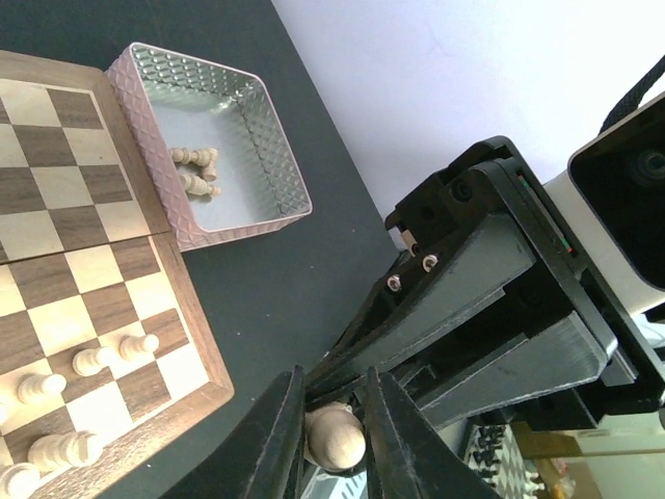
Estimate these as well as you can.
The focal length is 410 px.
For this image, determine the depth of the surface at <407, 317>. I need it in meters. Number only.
0.106
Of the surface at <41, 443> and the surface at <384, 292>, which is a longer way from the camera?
surface at <41, 443>
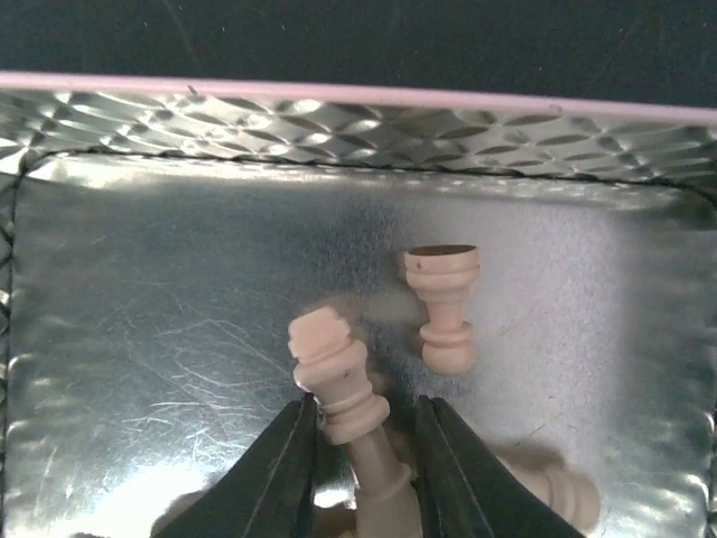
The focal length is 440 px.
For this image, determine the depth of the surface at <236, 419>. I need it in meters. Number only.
0.105
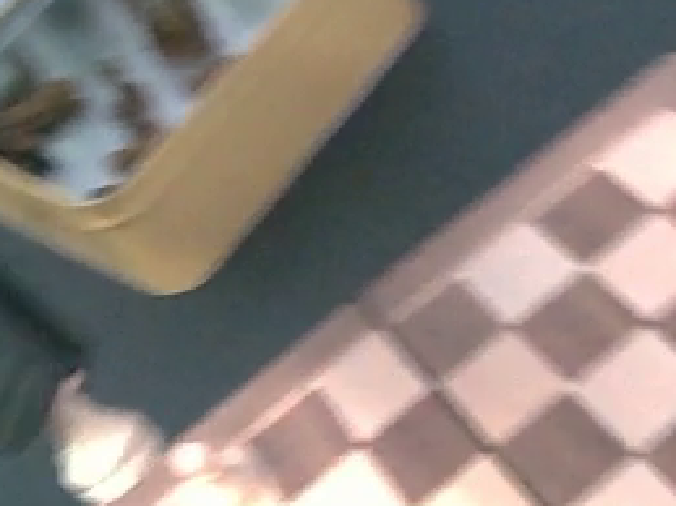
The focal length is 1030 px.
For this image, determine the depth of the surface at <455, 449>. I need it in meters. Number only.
0.290
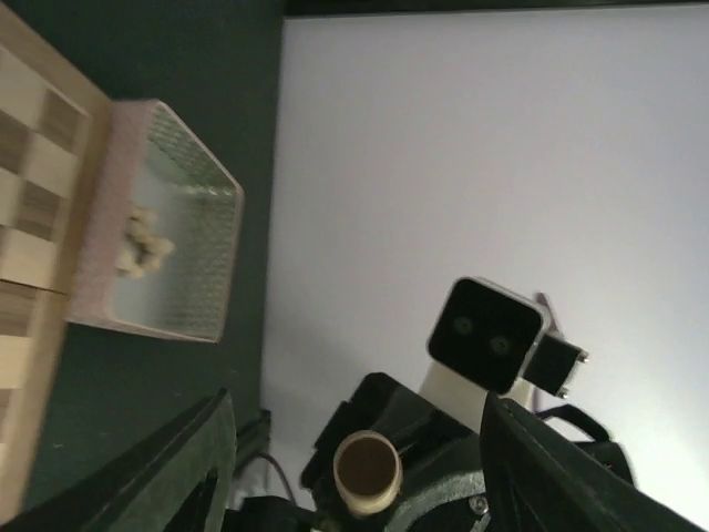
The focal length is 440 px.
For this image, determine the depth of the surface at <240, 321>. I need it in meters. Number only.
0.621
